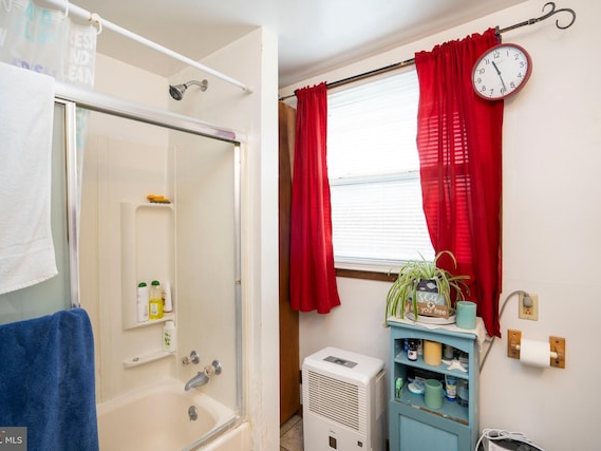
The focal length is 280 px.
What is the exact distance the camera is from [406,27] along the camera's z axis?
151cm

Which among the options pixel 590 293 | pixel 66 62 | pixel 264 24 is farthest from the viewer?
pixel 264 24

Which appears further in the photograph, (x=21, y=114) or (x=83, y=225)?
(x=83, y=225)

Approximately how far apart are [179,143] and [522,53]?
1.91m

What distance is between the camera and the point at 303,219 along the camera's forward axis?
1.85 metres

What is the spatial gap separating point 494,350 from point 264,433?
1245mm

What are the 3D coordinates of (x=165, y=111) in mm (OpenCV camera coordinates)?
(-558, -471, 1144)

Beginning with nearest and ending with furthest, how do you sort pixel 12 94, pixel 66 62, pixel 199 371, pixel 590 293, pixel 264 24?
pixel 12 94
pixel 66 62
pixel 590 293
pixel 264 24
pixel 199 371

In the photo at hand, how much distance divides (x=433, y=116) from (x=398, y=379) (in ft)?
4.46

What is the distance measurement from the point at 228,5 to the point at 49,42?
2.58 ft

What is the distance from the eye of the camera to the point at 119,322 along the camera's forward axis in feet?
5.55

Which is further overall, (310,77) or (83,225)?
(310,77)

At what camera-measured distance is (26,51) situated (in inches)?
32.4

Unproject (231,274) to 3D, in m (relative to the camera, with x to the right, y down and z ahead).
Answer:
(-0.38, 0.27, 1.55)

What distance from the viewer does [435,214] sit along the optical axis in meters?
1.49

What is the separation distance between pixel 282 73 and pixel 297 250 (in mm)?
1243

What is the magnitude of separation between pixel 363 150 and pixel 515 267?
1.01m

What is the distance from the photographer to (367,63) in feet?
5.85

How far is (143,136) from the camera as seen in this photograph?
1.84 meters

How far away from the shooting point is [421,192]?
5.01 ft

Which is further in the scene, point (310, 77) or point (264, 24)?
point (310, 77)

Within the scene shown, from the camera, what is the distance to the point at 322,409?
4.91 ft

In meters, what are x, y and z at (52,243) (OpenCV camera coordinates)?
(-0.74, 0.05, 0.81)
